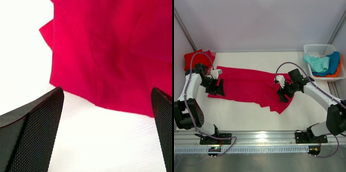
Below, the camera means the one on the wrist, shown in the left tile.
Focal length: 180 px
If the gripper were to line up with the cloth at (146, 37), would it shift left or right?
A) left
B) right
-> B
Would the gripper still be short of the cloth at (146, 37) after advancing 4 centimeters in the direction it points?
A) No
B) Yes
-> B
